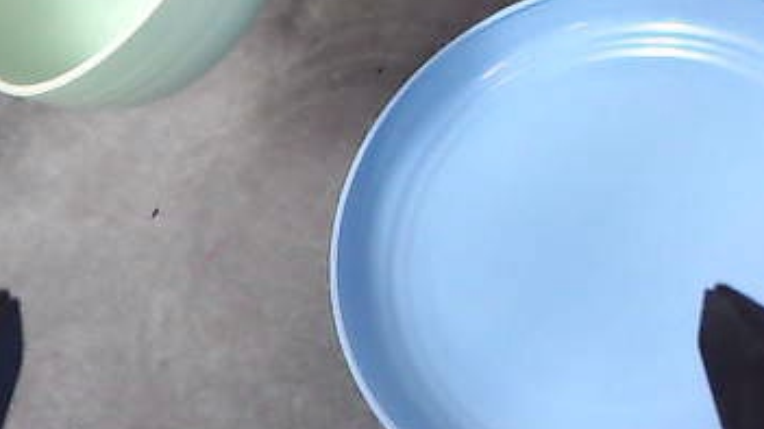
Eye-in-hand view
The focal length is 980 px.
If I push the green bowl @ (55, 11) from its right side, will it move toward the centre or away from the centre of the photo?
away from the centre
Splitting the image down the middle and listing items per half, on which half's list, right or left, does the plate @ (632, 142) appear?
right
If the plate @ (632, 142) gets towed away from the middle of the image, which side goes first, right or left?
right
